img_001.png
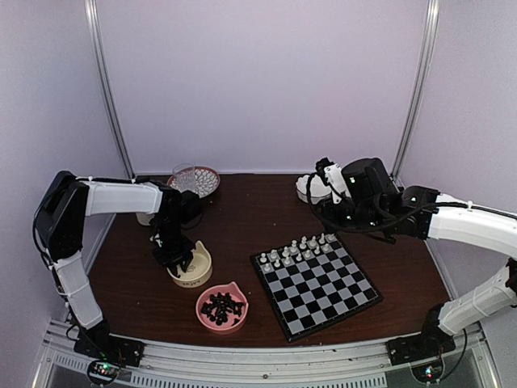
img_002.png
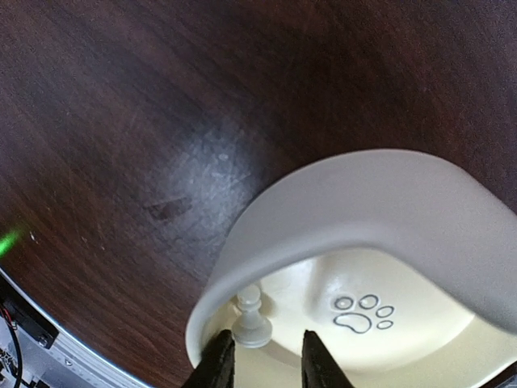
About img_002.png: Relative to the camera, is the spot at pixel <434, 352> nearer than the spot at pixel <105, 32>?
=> No.
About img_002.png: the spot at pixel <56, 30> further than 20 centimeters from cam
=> No.
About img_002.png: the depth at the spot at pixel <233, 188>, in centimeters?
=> 8.8 centimeters.
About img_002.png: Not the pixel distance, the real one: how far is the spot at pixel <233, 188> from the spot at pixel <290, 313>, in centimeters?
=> 5.3 centimeters.
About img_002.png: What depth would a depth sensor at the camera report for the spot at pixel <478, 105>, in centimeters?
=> 6.3 centimeters.
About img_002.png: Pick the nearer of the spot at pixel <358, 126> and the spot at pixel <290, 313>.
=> The spot at pixel <358, 126>.
